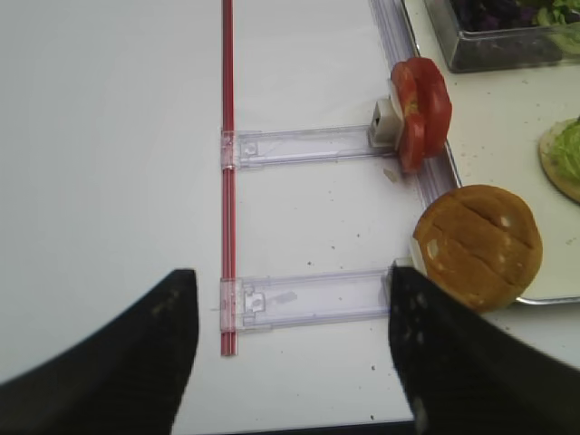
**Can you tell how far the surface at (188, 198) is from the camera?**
37 centimeters

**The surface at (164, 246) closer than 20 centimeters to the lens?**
nope

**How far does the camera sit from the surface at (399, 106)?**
34 centimeters

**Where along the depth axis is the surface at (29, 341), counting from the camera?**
31 centimeters

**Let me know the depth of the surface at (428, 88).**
32 centimeters

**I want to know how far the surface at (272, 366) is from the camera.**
30 centimeters

